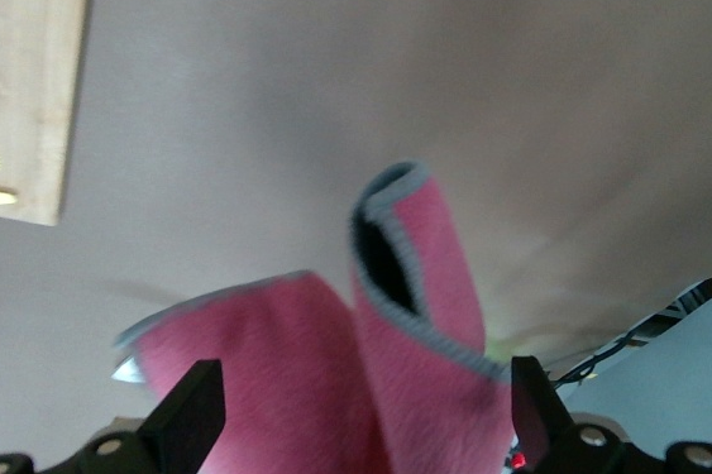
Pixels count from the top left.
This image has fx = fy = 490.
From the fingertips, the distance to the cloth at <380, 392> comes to 1.3cm.
